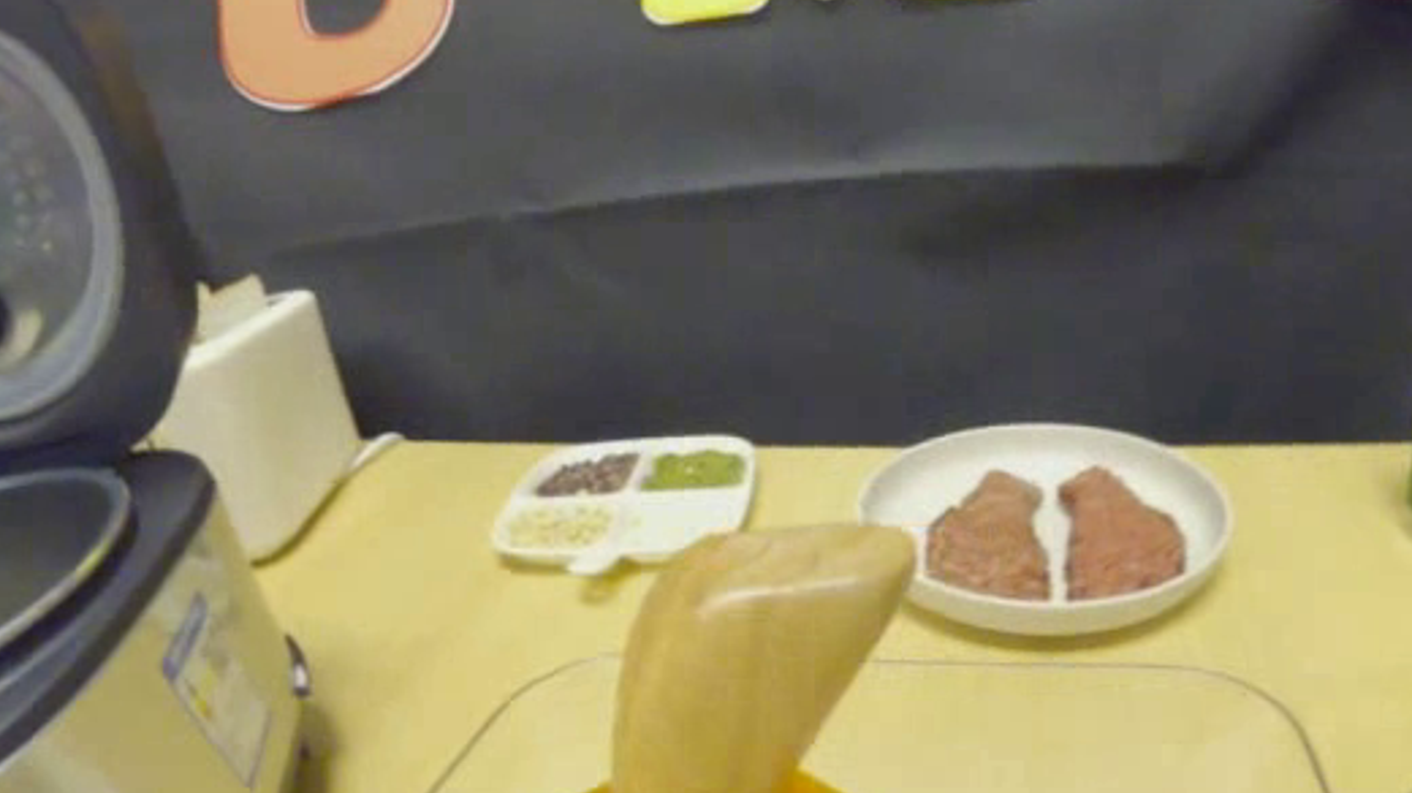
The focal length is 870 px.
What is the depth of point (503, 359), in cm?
81.8
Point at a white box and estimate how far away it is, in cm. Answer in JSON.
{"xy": [264, 392], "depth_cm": 57.4}
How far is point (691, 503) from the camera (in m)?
0.553
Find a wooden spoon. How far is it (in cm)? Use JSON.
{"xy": [739, 702], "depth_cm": 9.2}
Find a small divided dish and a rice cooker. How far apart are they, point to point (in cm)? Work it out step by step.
Small divided dish: pixel (628, 503), depth ≈ 56.4 cm
Rice cooker: pixel (9, 742), depth ≈ 14.4 cm
Difference across the image ≈ 12.5 cm
Depth difference = 56.4 − 14.4 = 42.0 cm
Straight-line distance = √(difference across the image² + depth difference²) = √(12.5² + 42.0²) = 43.8 cm
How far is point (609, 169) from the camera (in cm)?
73.1
